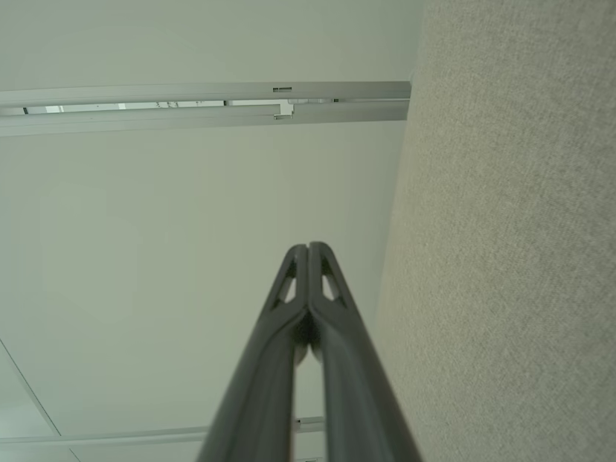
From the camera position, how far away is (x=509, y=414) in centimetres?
21.2

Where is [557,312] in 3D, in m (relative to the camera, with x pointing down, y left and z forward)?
(0.038, -0.116, 0.173)

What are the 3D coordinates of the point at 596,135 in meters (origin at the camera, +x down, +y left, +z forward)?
(-0.039, -0.118, 0.150)

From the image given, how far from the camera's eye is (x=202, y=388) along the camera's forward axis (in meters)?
0.97

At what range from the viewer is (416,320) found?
365 millimetres

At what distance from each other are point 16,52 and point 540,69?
29.67 inches

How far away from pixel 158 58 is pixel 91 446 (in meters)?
1.08

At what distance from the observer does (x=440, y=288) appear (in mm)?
302

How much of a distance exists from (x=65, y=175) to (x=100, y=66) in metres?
0.22

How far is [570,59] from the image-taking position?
16.2 centimetres

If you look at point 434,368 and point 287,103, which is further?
point 287,103

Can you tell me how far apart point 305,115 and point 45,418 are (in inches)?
42.02

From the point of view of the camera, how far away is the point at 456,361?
27.5 centimetres

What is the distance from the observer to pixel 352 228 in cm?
78.7

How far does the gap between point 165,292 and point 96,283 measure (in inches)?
5.88

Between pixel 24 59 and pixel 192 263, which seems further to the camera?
pixel 192 263

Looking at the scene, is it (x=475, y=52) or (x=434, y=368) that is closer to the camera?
(x=475, y=52)

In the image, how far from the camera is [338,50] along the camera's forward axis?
61.9 centimetres

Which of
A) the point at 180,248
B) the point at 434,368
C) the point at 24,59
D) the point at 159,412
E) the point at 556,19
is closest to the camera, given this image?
the point at 556,19

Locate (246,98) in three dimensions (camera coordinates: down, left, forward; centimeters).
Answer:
(-23.3, 10.8, 63.9)

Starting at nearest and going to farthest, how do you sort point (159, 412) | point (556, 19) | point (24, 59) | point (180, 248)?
point (556, 19) < point (24, 59) < point (180, 248) < point (159, 412)

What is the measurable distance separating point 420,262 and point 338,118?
398 mm

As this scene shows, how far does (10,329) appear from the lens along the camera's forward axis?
0.83 m
